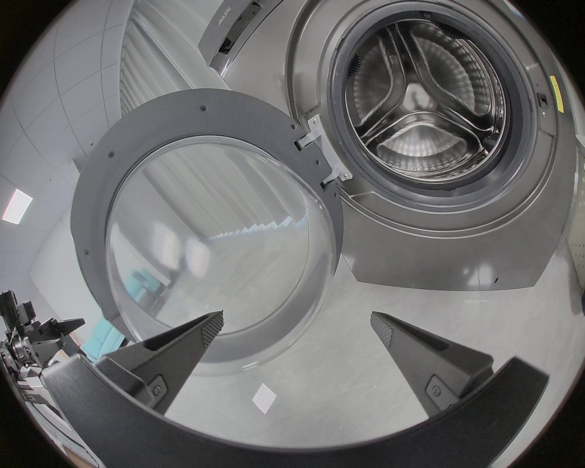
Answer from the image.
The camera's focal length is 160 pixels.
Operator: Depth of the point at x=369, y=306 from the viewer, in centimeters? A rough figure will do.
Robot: approx. 47 cm
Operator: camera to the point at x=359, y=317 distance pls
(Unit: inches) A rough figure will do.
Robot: approx. 18 in
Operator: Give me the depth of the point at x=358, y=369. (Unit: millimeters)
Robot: approx. 337 mm
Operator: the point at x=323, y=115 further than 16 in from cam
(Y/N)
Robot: N
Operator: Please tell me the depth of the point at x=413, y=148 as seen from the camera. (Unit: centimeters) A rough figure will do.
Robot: approx. 37 cm
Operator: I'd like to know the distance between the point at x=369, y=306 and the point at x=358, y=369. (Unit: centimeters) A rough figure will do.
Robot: approx. 20 cm
